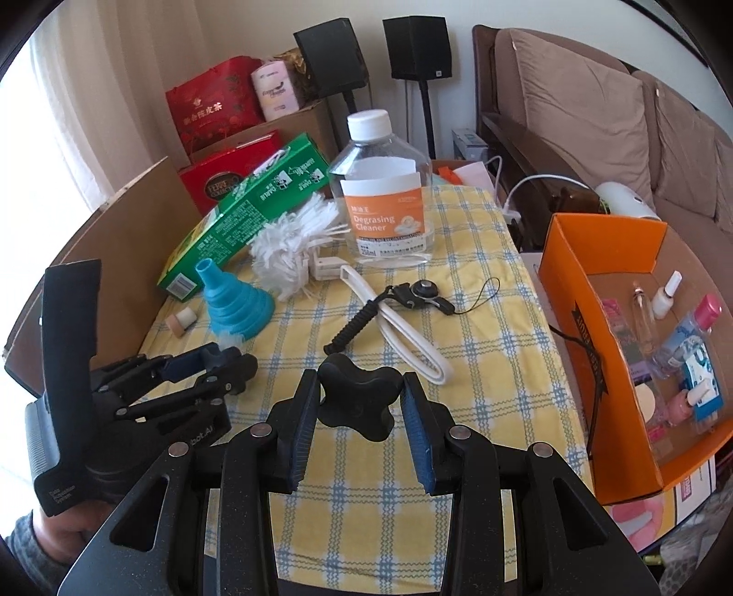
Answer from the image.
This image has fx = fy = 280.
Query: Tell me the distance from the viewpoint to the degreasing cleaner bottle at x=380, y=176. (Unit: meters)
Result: 0.184 meters
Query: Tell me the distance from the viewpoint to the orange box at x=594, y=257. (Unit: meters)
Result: 0.272 meters
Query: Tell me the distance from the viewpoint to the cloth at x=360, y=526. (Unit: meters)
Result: 0.123 meters
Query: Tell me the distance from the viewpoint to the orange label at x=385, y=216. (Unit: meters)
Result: 0.207 meters
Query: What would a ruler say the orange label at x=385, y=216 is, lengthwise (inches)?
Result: 2.3 inches
